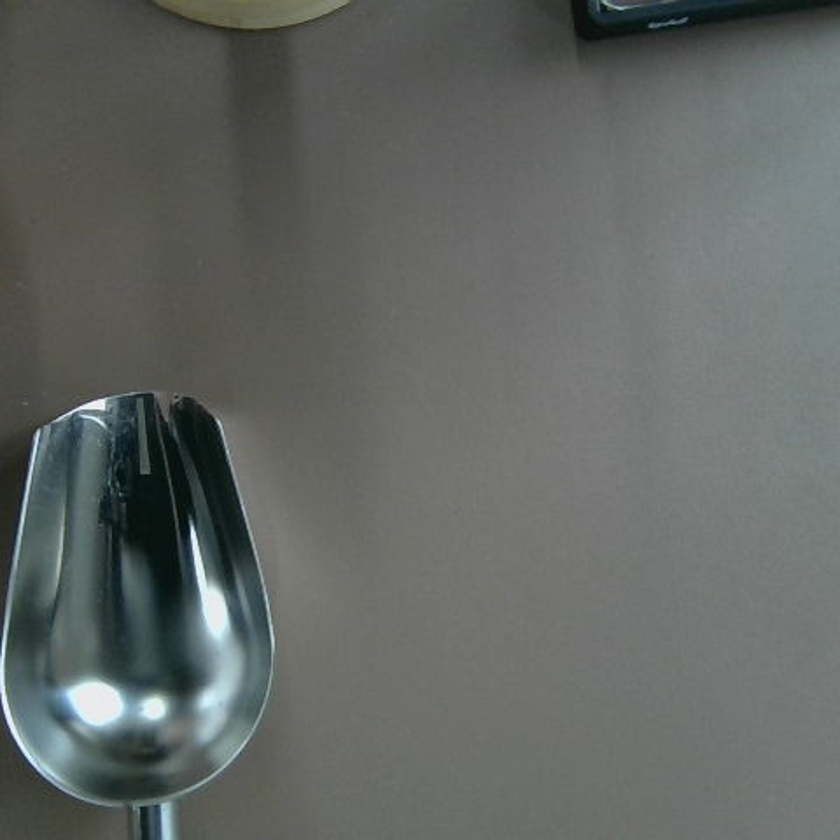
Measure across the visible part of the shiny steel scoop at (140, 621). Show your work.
Actual size: about 14.9 cm
Opposite edges: (120, 803), (165, 398)
Size in pixels = sqrt((165 - 120)^2 + (803 - 398)^2) = 407 px
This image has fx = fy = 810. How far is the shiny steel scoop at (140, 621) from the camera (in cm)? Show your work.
Depth = focal length * actual size / size in pixels = 810 * 14.9 / 407 = 29.7 cm
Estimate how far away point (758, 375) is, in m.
0.336
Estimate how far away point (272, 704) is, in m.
0.331
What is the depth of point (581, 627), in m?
0.336
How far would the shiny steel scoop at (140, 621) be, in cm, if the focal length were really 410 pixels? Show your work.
Depth = focal length * actual size / size in pixels = 410 * 14.9 / 407 = 15.0 cm
